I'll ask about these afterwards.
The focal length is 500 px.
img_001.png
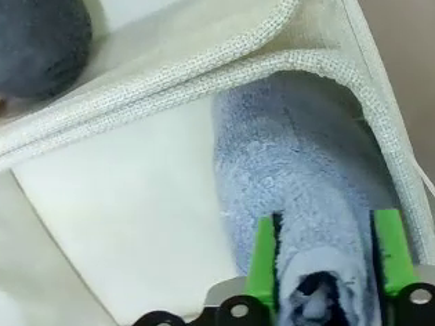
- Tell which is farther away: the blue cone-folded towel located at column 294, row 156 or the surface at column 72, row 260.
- The surface at column 72, row 260.
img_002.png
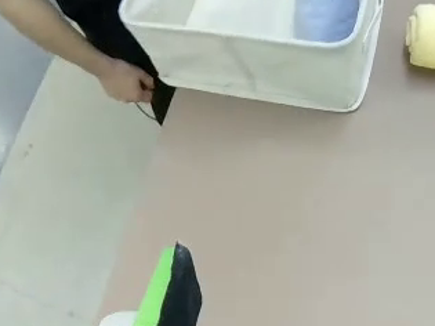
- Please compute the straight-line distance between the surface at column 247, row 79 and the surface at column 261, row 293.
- 25.0 centimeters.
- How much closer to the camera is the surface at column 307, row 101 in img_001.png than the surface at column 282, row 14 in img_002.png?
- 46.3 centimeters.
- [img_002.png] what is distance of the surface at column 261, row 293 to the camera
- 54.9 centimeters.
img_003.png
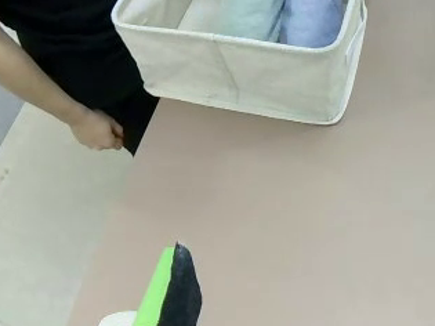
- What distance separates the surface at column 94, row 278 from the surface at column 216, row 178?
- 19.1 centimeters.
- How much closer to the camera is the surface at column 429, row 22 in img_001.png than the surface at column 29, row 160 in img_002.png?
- 156.0 centimeters.
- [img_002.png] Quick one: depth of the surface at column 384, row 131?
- 57.5 centimeters.
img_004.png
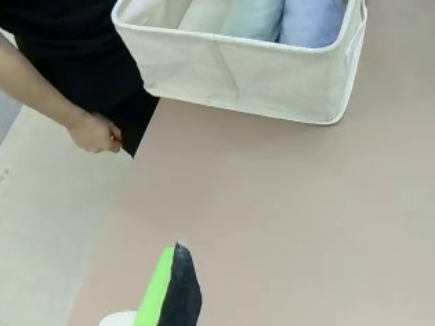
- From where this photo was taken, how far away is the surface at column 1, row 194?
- 176.3 centimeters.
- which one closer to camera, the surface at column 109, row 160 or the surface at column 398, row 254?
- The surface at column 398, row 254.
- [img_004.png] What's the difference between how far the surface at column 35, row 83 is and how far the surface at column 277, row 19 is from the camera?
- 17.0 centimeters.
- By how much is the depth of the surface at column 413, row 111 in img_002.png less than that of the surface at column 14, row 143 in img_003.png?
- 129.0 centimeters.
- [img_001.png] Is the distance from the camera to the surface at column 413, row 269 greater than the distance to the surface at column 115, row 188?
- No.
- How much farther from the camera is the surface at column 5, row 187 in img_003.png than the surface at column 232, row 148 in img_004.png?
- 115.0 centimeters.
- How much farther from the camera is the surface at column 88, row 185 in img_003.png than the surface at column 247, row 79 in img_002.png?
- 111.0 centimeters.
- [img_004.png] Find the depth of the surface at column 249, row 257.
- 55.6 centimeters.
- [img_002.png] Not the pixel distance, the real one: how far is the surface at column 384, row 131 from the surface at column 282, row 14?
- 22.2 centimeters.
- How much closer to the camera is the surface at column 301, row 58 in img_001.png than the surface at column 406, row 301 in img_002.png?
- 35.7 centimeters.
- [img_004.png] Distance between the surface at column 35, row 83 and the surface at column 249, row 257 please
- 46.2 centimeters.
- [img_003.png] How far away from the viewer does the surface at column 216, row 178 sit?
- 60.8 centimeters.
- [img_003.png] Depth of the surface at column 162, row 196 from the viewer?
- 61.2 centimeters.
